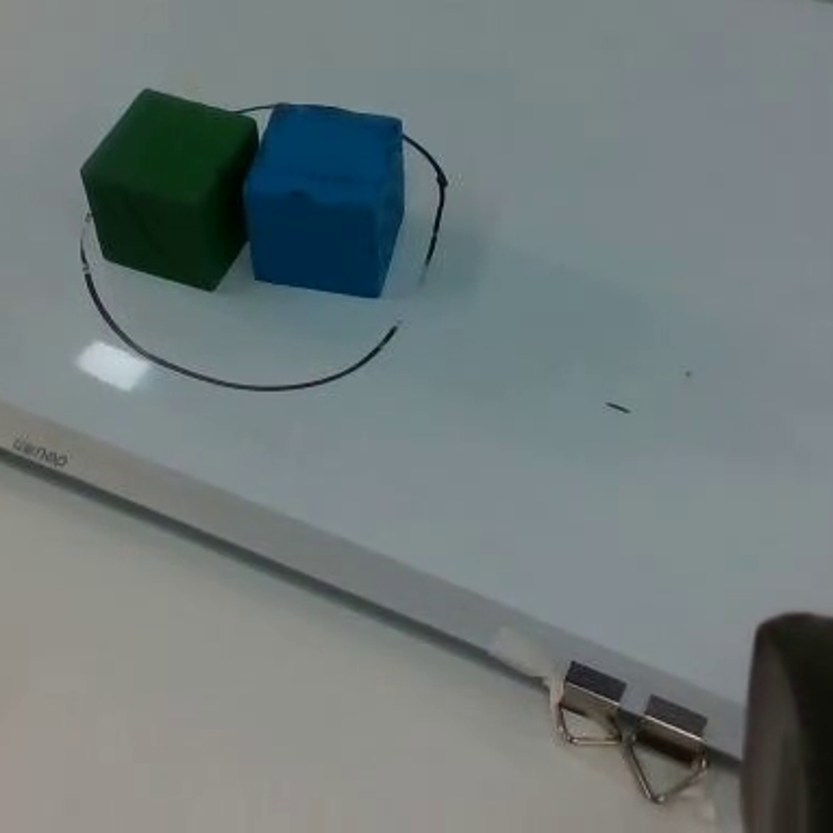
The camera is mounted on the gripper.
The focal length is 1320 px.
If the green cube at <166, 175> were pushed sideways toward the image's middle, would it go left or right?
right
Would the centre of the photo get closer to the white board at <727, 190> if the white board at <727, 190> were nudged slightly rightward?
no
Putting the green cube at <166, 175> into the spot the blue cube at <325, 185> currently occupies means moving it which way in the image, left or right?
right
